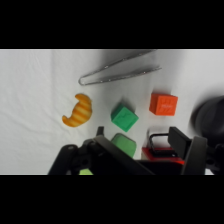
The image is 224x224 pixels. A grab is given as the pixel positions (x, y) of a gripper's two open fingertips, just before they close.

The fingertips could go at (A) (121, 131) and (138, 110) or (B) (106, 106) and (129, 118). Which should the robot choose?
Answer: A

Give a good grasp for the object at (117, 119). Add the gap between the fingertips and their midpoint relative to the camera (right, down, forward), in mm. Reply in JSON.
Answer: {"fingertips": [[110, 121], [135, 109]], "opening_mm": 87, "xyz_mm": [32, 8, 373]}

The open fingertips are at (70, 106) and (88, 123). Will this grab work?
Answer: Yes

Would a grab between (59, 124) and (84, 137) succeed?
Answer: No

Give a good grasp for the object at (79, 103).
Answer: [[70, 107], [92, 120]]

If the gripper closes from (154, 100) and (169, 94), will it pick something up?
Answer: No

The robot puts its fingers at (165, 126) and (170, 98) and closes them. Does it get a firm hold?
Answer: No

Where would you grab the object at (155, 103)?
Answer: [[149, 113], [173, 94]]

